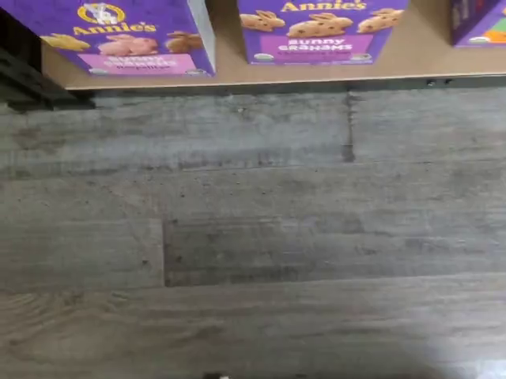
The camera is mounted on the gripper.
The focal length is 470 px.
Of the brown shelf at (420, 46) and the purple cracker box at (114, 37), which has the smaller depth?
the purple cracker box
